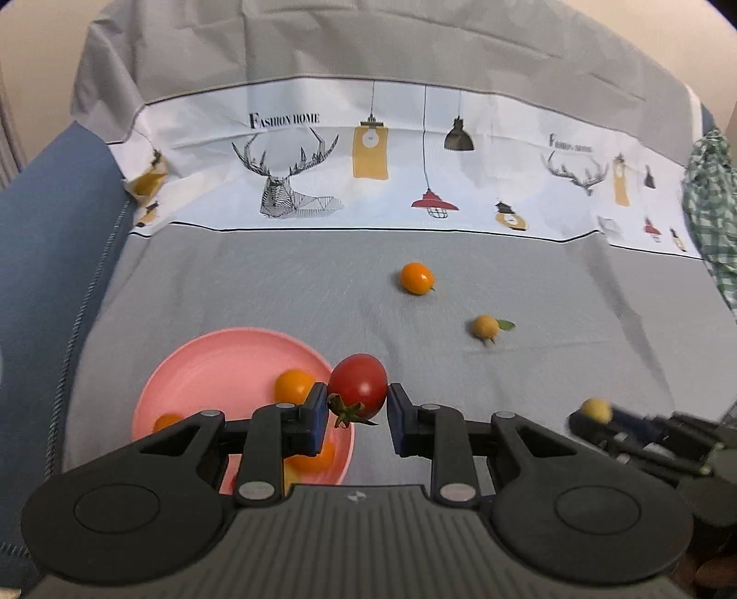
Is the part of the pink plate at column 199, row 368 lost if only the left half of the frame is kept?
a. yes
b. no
b

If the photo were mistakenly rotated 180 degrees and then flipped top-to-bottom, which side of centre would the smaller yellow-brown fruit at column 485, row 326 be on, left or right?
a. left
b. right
a

